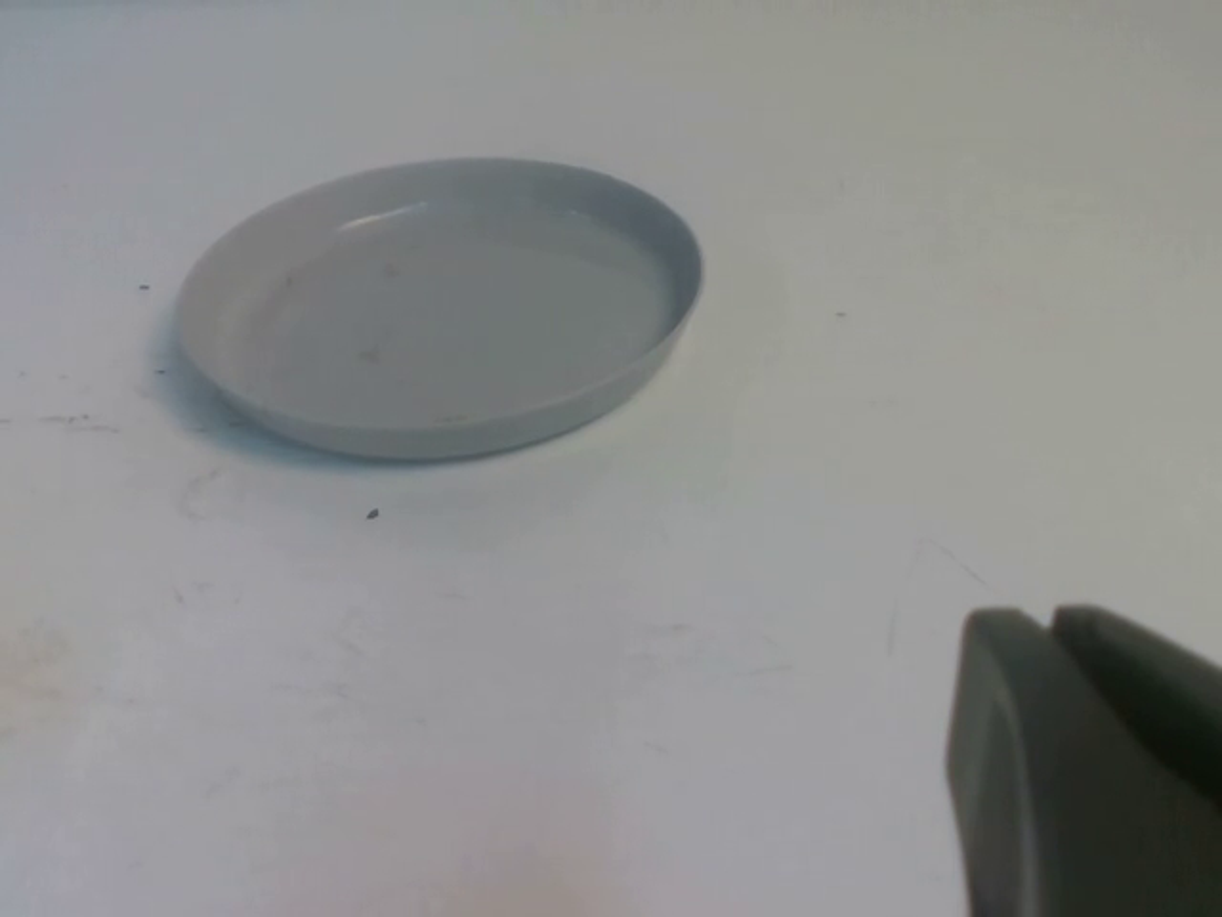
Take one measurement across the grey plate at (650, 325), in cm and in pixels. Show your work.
Actual size ≈ 18.2 cm
Edges: (174, 325), (698, 296)
Size in pixels = √((698 - 174)² + (325 - 296)²) = 525 px
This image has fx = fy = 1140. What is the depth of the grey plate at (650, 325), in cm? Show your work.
Distance from the camera = focal length · actual size / size in pixels = 1140 · 18.2 / 525 = 39.5 cm
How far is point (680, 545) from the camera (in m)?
0.329
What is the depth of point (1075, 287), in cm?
43.2
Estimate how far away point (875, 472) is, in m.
0.352
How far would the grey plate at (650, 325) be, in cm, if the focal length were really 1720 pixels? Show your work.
Distance from the camera = focal length · actual size / size in pixels = 1720 · 18.2 / 525 = 59.6 cm
